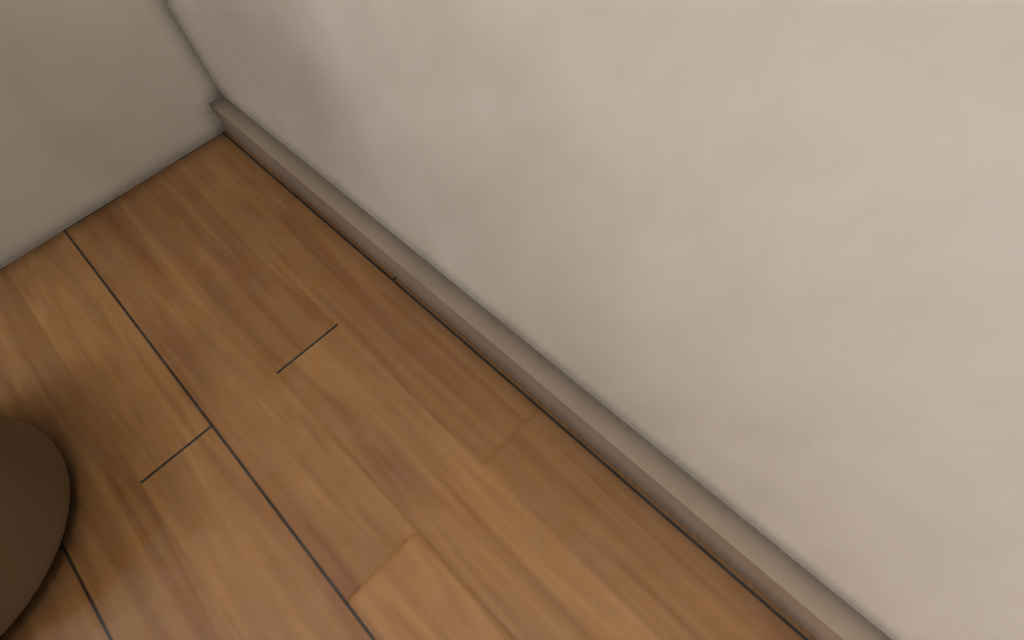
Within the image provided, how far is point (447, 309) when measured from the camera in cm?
101.1

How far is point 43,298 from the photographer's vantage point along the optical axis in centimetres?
117.9

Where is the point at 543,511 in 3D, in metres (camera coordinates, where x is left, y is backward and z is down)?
(-0.049, -0.873, 0.300)

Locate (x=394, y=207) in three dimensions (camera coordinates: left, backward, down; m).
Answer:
(0.205, -0.973, -0.197)

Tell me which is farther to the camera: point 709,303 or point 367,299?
point 367,299

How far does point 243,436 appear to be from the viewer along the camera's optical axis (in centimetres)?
97.9

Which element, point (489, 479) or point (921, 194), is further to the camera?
point (489, 479)

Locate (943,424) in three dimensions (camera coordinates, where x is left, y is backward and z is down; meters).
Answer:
(-0.307, -0.396, 0.074)

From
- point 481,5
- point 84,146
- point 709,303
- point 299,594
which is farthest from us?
point 84,146

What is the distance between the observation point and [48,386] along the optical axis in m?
1.065

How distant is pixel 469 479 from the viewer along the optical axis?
908mm

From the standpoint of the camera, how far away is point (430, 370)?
3.336ft

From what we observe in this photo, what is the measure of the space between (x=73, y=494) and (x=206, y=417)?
0.238 metres

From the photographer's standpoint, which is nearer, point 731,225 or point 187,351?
point 731,225

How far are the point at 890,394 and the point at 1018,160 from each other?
0.683 feet

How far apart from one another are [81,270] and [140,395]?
388mm

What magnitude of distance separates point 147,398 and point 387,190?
1.968ft

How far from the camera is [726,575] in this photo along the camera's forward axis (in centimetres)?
80.7

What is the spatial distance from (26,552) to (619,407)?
912 mm

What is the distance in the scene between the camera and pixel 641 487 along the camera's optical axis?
876 millimetres

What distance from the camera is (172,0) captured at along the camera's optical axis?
1.122 m

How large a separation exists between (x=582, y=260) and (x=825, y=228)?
286 millimetres

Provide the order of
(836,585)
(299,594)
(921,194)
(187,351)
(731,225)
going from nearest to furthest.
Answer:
1. (921,194)
2. (731,225)
3. (836,585)
4. (299,594)
5. (187,351)
